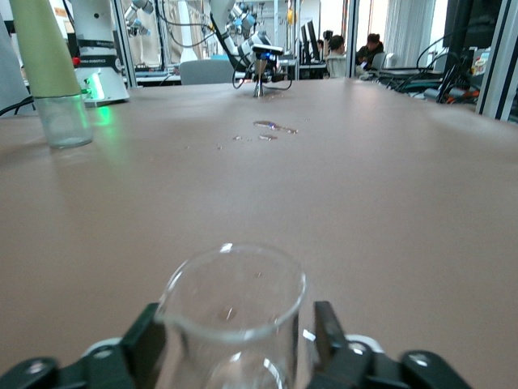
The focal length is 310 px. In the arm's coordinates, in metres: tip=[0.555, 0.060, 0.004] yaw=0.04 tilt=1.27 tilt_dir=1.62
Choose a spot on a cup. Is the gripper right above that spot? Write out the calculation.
Cup: pixel (231, 301)
Going straight down, the gripper lands at: (241, 330)
Error right in the image ≈ -0.007 m
Error up in the image ≈ 0.021 m
Image right, in the arm's axes = (cos(yaw), sin(yaw)) = (cos(0.04), sin(0.04)) = (0.999, 0.040)
Image up, in the arm's axes = (-sin(yaw), cos(yaw)) = (-0.040, 0.999)
Move = error right × image right + error up × image up = -0.007 × (0.999, 0.040) + 0.021 × (-0.040, 0.999) = (-0.008, 0.021) m
Target = tip + move = (0.555, 0.060) + (-0.008, 0.021) = (0.547, 0.081) m
Length of the move = √((-0.008)² + 0.021²) = 0.022 m
Lined up (within 0.02 m)? 0.022 ≥ 0.02, so no
